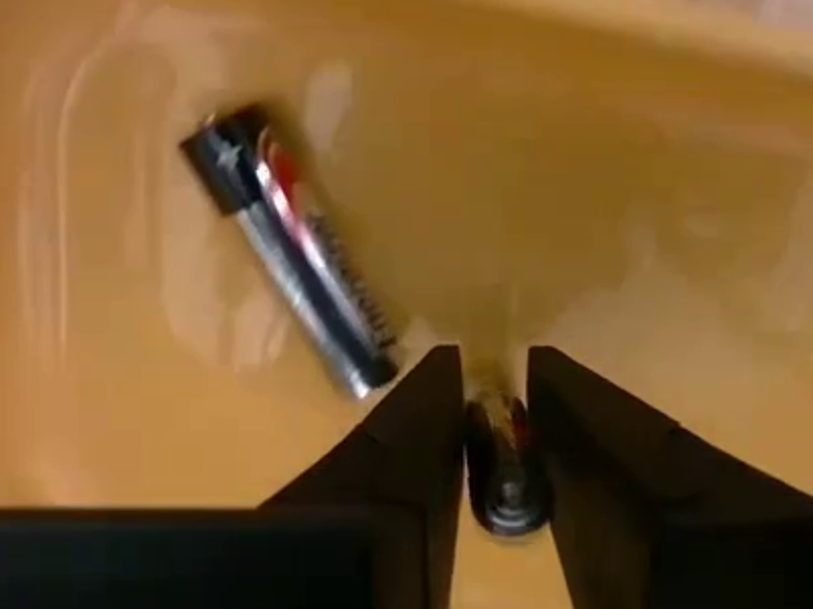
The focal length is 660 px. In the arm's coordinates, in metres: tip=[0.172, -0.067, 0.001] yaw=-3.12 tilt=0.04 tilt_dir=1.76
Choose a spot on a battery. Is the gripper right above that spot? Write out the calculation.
Battery: pixel (502, 468)
Where the gripper would land: (494, 380)
Offset right in the picture ≈ -0.001 m
Offset up in the picture ≈ 0.000 m
Picture right, in the arm's axes = (cos(yaw), sin(yaw)) = (cos(-3.12), sin(-3.12)) = (-1.000, -0.022)
Picture up, in the arm's axes = (-sin(yaw), cos(yaw)) = (0.022, -1.000)
Move = offset right × picture right + offset up × picture up = -0.001 × (-1.000, -0.022) + 0.000 × (0.022, -1.000) = (0.001, 0.000) m
New position = tip + move = (0.172, -0.067) + (0.001, 0.000) = (0.173, -0.067) m
Distance to move = √(0.001² + 0.000²) = 0.001 m
Lined up (within 0.02 m)? 0.001 < 0.02, so yes
